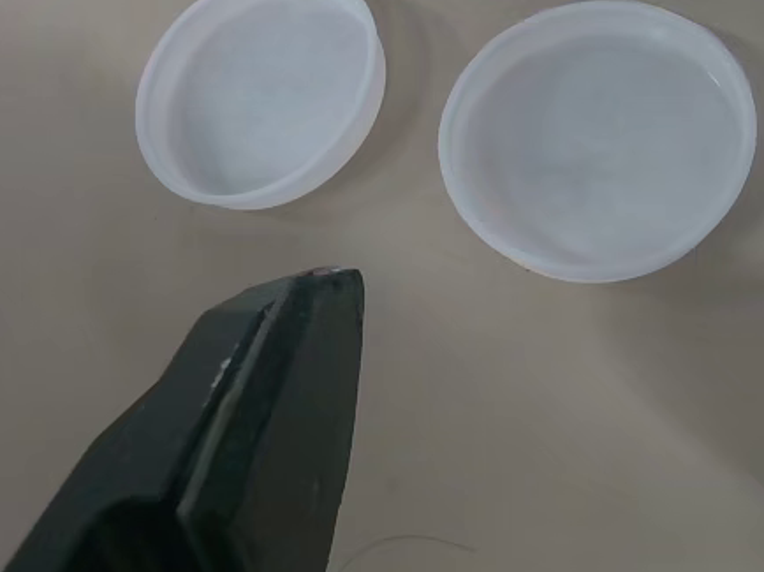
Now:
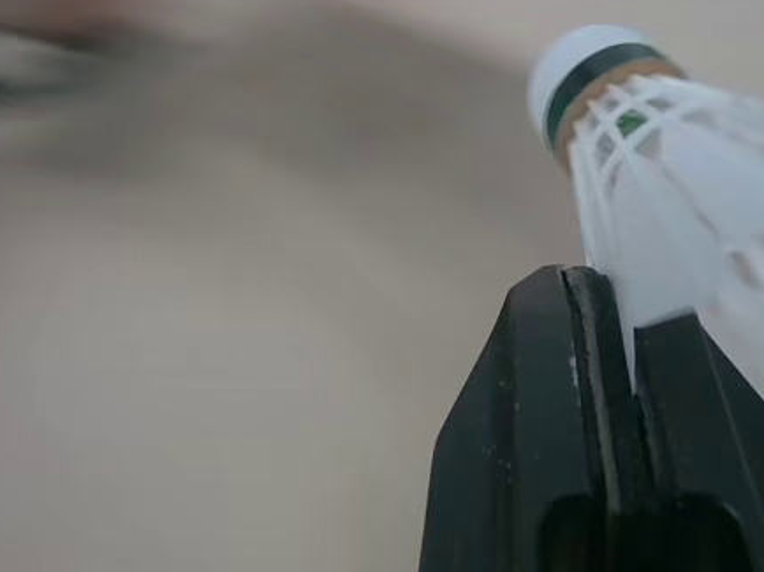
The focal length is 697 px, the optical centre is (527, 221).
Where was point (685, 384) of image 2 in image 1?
on the gripper
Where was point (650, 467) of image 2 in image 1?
on the gripper
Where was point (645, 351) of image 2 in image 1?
on the gripper
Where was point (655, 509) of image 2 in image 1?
on the gripper
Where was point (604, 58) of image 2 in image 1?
out of view
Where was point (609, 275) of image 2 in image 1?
moved
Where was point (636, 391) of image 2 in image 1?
on the gripper
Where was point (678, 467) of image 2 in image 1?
on the gripper
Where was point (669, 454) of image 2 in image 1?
on the gripper
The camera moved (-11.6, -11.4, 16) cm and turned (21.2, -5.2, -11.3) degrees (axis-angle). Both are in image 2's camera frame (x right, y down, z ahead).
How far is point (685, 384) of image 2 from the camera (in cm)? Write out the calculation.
In image 1: it moves with the camera, so can't triangulate
Depth by eye ≈ 6.6 cm
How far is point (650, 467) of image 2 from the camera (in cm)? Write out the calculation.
In image 1: it moves with the camera, so can't triangulate
Depth by eye ≈ 6.1 cm
